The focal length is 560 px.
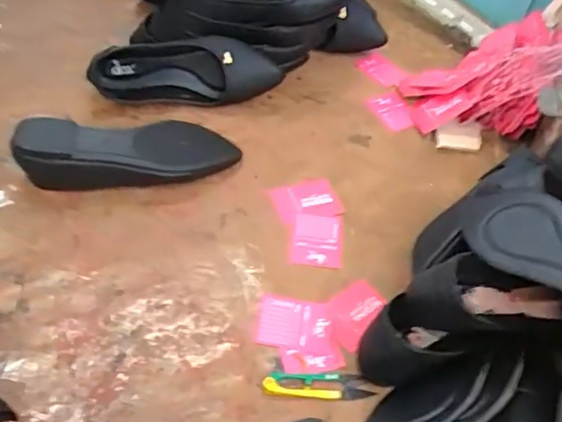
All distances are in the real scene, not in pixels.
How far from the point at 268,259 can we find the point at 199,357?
0.14 metres

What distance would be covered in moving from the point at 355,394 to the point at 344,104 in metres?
0.44

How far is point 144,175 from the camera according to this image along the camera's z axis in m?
0.64

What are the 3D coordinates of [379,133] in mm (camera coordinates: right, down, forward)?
(136, -107, 773)

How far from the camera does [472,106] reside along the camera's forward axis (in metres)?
0.76

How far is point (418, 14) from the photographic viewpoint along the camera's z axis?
973 mm

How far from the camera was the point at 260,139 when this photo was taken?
0.74 m

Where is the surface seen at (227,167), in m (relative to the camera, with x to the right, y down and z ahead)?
(-0.066, -0.054, 0.696)

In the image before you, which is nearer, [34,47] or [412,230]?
[412,230]

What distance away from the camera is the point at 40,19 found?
35.29 inches

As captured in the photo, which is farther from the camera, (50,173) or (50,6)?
(50,6)

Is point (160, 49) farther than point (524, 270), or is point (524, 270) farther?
point (160, 49)

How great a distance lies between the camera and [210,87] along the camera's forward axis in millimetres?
779

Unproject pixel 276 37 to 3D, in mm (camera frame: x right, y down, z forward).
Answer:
(-7, -241, 783)

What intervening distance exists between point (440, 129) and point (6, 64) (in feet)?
2.01

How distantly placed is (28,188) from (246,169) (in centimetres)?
25.6

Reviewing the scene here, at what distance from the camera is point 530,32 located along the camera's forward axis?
30.51 inches

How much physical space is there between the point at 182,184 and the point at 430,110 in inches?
14.19

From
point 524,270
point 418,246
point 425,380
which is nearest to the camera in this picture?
point 524,270

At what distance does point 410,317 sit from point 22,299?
0.37m

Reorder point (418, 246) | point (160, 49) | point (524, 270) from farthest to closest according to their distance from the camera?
point (160, 49) > point (418, 246) > point (524, 270)

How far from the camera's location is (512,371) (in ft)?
1.55

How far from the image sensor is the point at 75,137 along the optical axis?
24.48 inches
